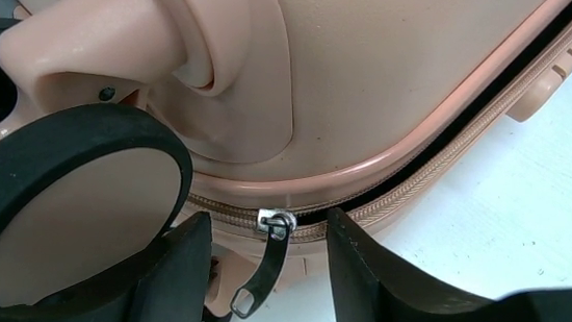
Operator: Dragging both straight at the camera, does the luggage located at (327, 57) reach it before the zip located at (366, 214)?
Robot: yes
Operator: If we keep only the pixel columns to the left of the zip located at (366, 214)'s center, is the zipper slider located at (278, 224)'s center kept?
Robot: yes
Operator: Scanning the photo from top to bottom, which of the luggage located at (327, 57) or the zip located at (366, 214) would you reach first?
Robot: the luggage
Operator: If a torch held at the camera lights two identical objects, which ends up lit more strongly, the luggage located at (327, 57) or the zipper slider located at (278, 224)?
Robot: the luggage
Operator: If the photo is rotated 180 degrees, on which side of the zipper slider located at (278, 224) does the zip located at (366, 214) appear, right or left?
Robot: left
